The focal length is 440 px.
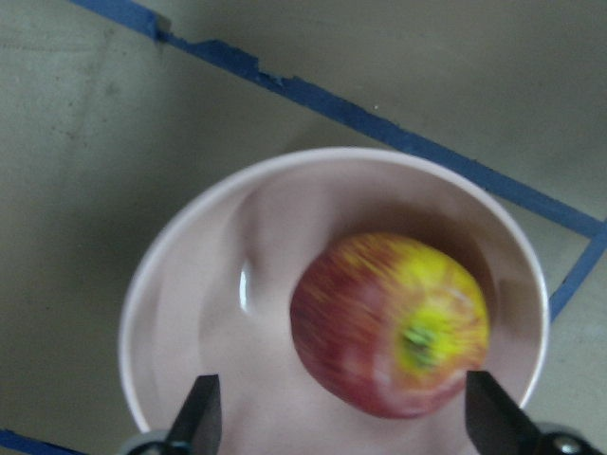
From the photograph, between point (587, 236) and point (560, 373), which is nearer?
point (587, 236)

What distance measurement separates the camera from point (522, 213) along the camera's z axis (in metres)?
0.22

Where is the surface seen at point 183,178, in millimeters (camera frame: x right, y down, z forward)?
(-58, -22, 204)

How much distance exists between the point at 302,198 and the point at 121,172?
0.08 m

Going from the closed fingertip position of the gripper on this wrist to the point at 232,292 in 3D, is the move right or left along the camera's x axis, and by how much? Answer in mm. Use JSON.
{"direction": "left", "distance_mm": 48}

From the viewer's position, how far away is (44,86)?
0.19 metres

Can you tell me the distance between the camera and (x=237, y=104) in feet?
0.64

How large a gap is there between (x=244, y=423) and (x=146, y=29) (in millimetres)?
186

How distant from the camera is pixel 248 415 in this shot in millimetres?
217

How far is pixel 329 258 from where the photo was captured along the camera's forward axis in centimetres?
18.7

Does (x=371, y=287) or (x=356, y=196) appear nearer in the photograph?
(x=371, y=287)

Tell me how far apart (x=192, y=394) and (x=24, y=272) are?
137 millimetres

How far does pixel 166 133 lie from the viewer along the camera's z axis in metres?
0.20

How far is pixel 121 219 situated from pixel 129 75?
6.6 cm

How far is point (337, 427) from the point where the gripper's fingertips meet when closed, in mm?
77

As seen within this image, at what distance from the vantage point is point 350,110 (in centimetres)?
19.7

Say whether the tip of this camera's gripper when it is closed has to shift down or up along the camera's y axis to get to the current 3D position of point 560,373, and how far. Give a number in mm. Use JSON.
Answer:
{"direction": "down", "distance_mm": 25}

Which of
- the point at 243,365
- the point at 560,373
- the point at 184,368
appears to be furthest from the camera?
the point at 560,373

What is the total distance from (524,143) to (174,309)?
0.579ft

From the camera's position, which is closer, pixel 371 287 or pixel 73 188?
pixel 371 287

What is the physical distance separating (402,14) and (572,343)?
0.20 m

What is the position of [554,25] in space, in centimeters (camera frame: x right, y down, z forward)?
(10.7, -8.7, 18.9)

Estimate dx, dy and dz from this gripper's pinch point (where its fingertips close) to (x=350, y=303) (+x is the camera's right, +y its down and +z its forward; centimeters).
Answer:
(0.5, -2.8, 1.4)

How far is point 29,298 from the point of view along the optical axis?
0.724ft

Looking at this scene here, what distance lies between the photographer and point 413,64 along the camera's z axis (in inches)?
7.55

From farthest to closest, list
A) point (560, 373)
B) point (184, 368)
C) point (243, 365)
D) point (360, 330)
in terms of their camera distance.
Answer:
point (560, 373)
point (243, 365)
point (184, 368)
point (360, 330)

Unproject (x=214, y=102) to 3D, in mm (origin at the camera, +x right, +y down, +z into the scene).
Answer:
(-41, -55, 194)
